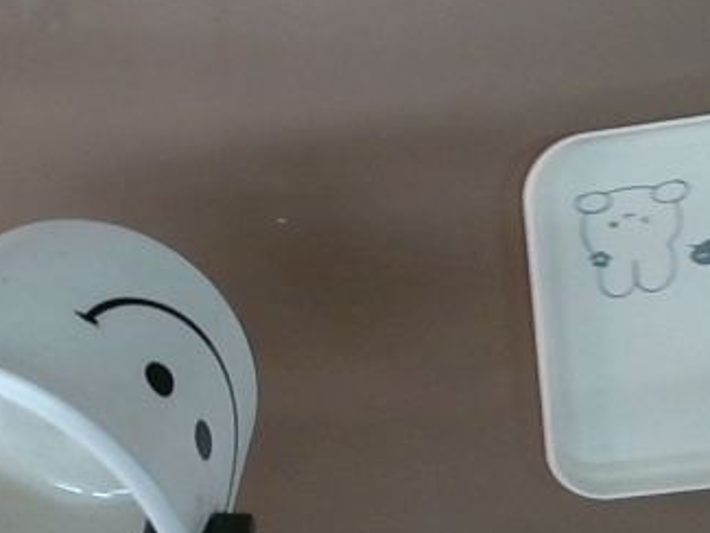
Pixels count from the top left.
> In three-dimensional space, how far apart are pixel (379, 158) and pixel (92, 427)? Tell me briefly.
Best guess: 35.5 cm.
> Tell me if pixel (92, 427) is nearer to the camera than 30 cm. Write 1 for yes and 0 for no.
1
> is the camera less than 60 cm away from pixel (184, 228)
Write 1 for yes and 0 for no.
1
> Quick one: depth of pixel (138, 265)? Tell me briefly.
Its depth is about 17.5 cm.
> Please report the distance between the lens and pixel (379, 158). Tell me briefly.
Estimated at 46.6 cm.
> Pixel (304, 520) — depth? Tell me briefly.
53.1 cm from the camera.
